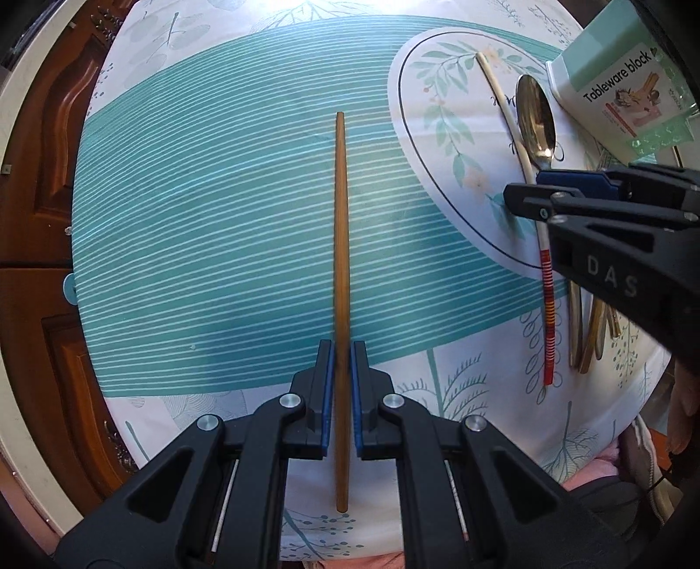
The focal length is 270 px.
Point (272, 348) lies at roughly 0.130 m from the camera.
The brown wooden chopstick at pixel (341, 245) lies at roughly 0.130 m from the camera.
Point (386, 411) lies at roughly 0.073 m from the camera.
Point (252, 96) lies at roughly 0.124 m from the camera.
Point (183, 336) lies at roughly 0.128 m from the camera.
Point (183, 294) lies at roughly 0.127 m from the camera.
